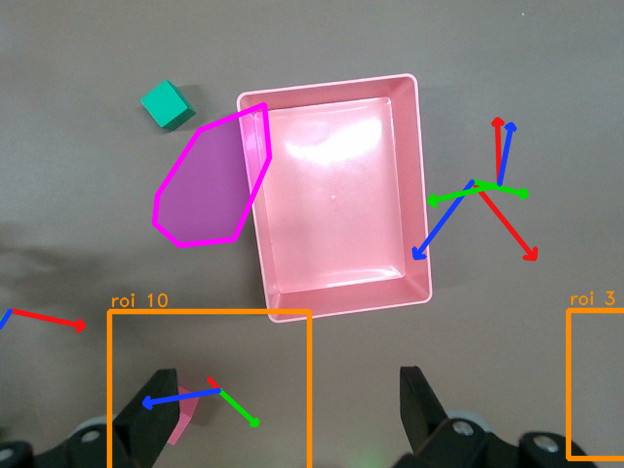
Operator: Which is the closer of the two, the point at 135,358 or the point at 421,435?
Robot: The point at 421,435
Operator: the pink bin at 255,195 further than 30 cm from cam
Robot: Yes
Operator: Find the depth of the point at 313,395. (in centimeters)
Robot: 67.7 cm
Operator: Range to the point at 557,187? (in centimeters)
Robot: 63.2 cm
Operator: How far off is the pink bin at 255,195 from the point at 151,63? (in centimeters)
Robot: 26.4 cm
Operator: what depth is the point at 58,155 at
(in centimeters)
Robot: 58.5 cm
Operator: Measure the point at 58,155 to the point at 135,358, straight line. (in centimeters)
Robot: 35.6 cm
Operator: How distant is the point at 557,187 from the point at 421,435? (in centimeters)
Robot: 65.2 cm
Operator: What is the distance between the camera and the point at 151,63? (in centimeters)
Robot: 56.9 cm
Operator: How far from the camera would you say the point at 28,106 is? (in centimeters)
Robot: 57.1 cm
